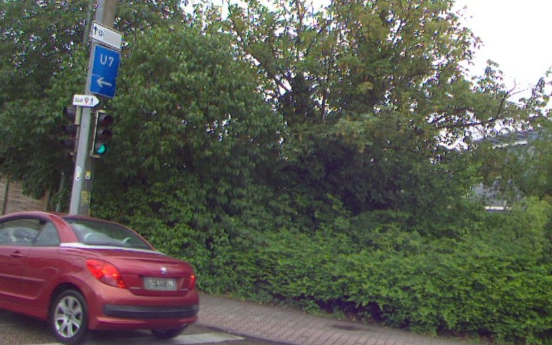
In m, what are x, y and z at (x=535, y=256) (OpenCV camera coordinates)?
(5.08, 1.56, 11.74)

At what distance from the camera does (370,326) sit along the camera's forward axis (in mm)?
11270

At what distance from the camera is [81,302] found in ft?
23.1

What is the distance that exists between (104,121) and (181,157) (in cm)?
164

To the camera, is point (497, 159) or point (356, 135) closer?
point (356, 135)

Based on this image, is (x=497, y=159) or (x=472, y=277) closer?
(x=472, y=277)

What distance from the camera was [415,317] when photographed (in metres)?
11.4

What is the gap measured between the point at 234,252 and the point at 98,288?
6.30 m

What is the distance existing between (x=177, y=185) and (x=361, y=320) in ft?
15.1

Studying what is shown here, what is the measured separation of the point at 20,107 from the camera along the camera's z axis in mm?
14316

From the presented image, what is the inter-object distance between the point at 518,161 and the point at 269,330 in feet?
32.2

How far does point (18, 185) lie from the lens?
17013 millimetres

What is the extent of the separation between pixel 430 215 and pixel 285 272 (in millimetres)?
3719

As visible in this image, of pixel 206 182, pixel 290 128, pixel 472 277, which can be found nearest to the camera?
pixel 472 277

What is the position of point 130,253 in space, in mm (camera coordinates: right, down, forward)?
(-1614, 883, 7181)

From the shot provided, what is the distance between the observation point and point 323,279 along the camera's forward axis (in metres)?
12.2

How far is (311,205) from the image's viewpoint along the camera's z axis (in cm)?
1433

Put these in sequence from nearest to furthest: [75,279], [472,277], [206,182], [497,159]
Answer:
[75,279] → [472,277] → [206,182] → [497,159]

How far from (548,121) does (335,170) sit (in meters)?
6.24

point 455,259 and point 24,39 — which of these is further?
point 24,39

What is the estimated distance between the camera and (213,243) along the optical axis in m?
15.0

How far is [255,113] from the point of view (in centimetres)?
1283

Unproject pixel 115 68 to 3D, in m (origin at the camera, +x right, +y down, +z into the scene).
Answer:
(-3.16, -1.97, 13.20)
